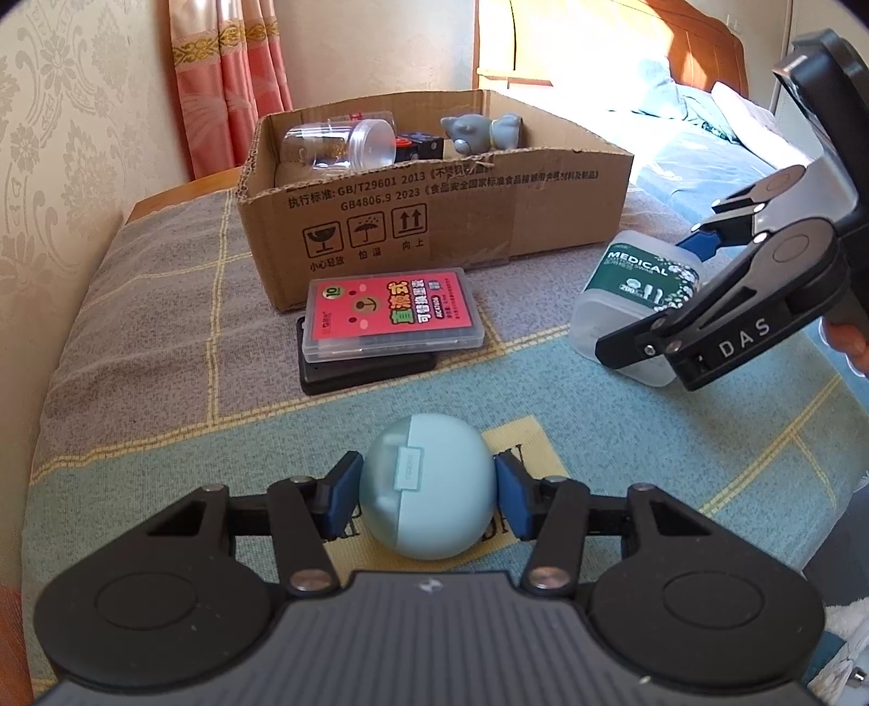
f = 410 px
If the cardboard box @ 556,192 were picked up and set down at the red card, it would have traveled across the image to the left.
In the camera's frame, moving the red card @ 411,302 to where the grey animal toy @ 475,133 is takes 0.05 metres right, 0.18 metres up and 0.12 metres forward.
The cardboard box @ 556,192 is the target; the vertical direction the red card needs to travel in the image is up.
